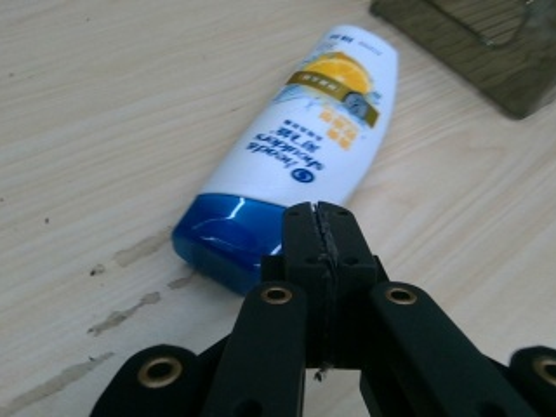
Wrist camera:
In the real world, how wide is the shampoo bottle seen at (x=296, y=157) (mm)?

55 millimeters

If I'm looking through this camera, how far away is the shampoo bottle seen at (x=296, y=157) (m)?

0.160 meters

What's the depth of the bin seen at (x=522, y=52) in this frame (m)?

0.221 meters

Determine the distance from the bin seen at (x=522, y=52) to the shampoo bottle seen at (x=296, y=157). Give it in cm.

16.5 centimeters

